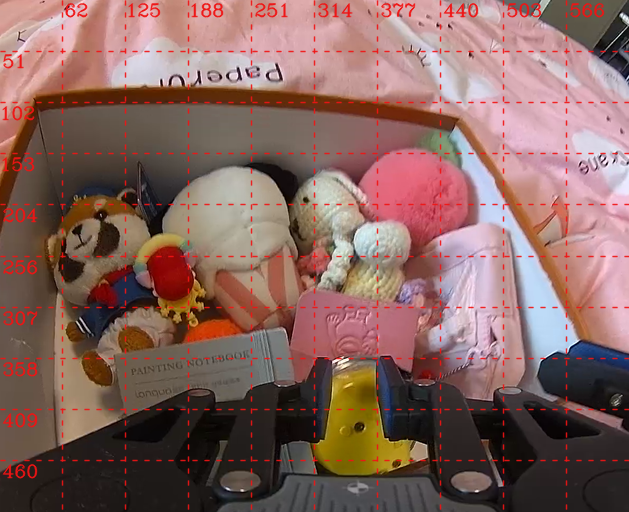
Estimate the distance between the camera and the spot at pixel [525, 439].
approximately 2.6in
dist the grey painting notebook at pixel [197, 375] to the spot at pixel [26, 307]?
approximately 4.3in
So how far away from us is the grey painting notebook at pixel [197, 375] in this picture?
approximately 6.4in
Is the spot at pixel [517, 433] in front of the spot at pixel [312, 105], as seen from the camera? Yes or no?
yes
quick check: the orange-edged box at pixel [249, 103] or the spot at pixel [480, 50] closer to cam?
the orange-edged box at pixel [249, 103]
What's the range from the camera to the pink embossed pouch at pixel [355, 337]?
approximately 8.5in
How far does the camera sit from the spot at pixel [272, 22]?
approximately 15.2in
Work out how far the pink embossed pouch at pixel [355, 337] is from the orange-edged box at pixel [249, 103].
approximately 6.1in
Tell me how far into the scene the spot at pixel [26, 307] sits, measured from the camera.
approximately 6.7in
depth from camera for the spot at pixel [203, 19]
approximately 13.9in
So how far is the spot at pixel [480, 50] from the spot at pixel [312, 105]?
approximately 19.8in
